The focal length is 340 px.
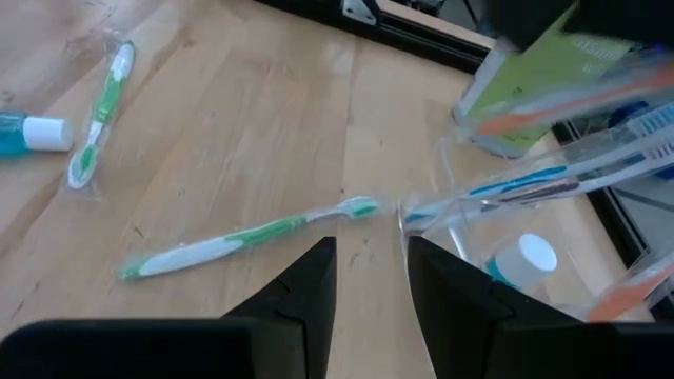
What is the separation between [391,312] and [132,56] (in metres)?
0.32

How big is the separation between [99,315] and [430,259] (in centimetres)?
18.8

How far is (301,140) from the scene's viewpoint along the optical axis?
0.32 meters

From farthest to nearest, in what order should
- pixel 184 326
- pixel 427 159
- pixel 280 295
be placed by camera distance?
pixel 427 159
pixel 280 295
pixel 184 326

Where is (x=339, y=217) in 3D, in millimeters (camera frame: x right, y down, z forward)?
(1, 21, 274)

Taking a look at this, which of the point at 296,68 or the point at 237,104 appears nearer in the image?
the point at 237,104

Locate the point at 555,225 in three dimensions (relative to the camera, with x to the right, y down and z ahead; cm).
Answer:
(22.5, 3.5, 35.0)

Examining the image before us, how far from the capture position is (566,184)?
208mm

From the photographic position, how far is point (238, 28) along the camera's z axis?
412mm

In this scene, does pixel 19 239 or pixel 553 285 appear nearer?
pixel 19 239

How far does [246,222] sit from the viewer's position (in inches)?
9.69

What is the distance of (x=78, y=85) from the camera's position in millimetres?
281

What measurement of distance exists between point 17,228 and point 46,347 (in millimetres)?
227

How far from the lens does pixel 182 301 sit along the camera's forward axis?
0.656ft

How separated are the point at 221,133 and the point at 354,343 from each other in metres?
0.20

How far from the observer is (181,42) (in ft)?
1.18

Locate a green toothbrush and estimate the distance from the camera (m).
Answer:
(248,235), 0.233 m

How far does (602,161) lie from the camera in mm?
193
